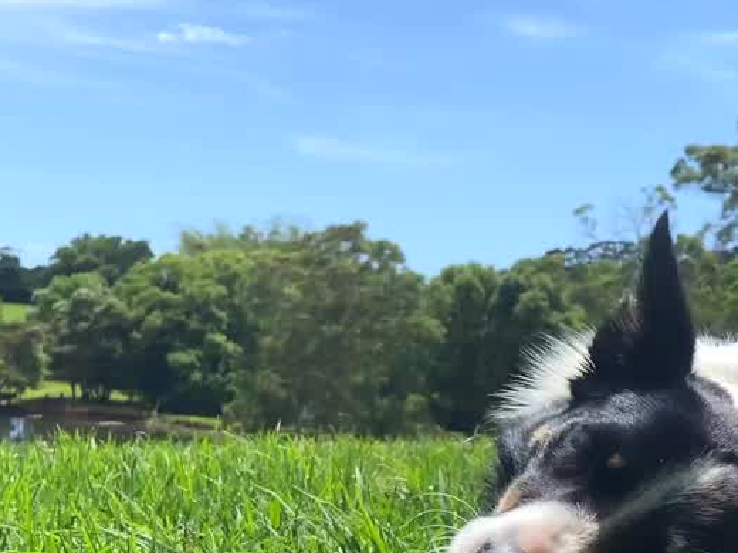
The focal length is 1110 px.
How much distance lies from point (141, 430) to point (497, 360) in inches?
1710

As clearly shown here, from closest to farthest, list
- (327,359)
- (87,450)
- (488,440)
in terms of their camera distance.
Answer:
(488,440) < (87,450) < (327,359)

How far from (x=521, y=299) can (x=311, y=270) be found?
32.2 ft

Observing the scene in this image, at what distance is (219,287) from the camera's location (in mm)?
62682

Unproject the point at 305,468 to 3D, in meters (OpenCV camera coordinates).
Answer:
(-0.26, 0.79, 4.53)

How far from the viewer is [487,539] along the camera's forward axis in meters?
2.10

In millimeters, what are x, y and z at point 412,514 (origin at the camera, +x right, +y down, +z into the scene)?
(139, 762, 3534)

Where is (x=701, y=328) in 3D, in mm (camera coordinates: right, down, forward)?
(1105, 175, 3702)

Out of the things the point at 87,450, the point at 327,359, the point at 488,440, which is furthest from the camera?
the point at 327,359

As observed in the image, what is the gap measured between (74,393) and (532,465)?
210 ft

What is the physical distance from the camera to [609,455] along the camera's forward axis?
2.29 metres

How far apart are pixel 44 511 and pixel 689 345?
7.04ft

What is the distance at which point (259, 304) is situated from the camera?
48736mm

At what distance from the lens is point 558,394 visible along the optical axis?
3099 millimetres

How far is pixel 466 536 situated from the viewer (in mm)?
2172

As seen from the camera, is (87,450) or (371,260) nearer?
(87,450)

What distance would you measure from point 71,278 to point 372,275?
33912 millimetres

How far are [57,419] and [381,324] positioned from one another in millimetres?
38716

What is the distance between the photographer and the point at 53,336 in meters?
64.5

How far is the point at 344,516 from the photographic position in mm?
3340

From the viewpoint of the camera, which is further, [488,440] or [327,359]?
[327,359]

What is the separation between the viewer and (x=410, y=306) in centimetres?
4916
